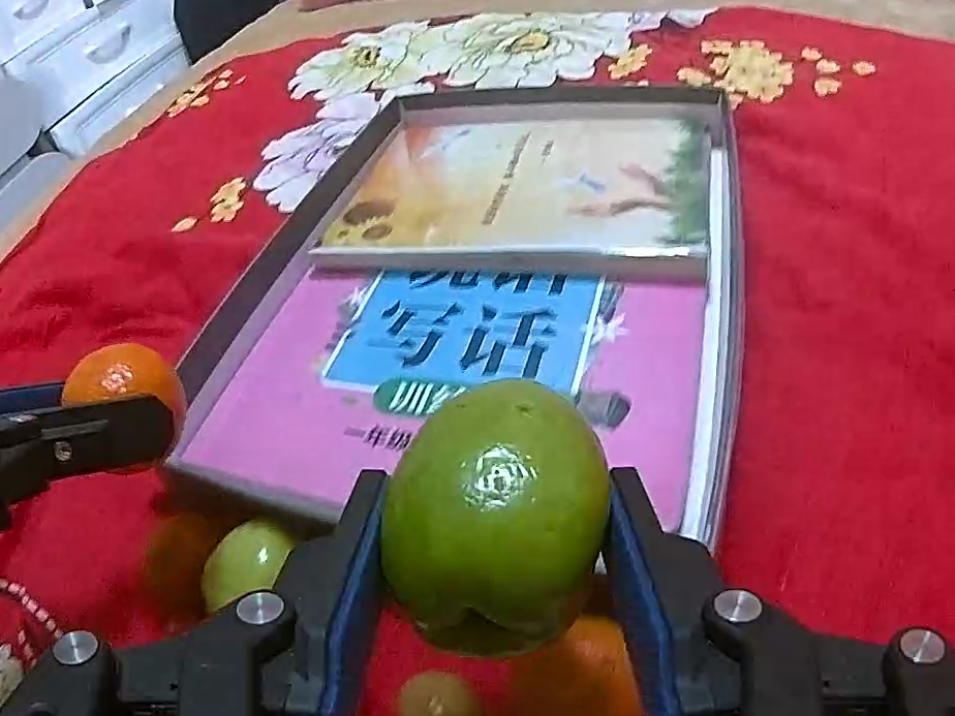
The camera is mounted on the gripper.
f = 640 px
How wide does the hand have to open to take the green fruit at x=499, y=492? Roughly is fine. Tell me briefly. Close to 35 mm.
What is the depth value of the green fruit at x=499, y=492? Roughly is fine. Tell me briefly. Depth: 89 mm.
